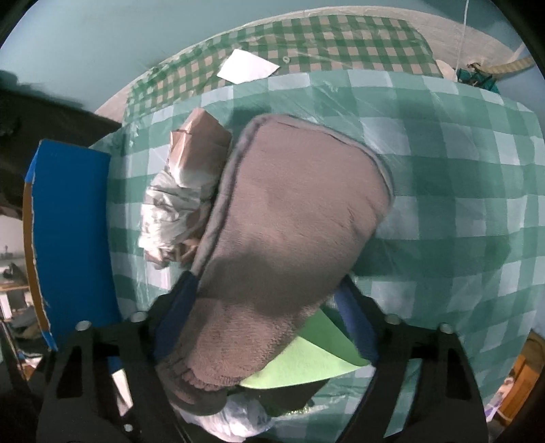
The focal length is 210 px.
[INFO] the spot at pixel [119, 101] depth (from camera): 74.0 centimetres
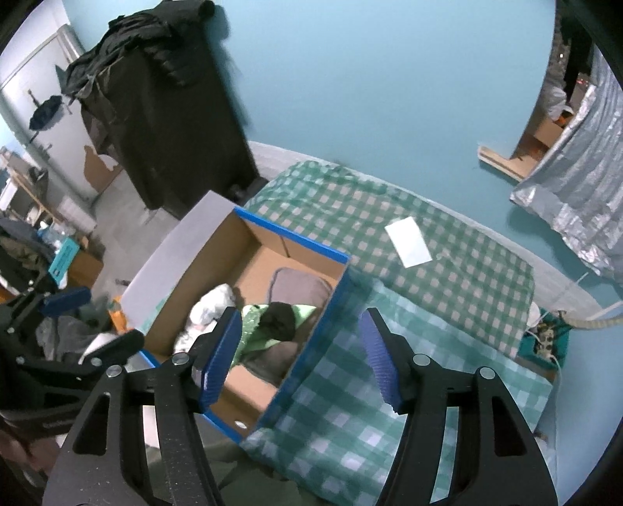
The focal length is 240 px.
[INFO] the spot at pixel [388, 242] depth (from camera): 81.4 centimetres
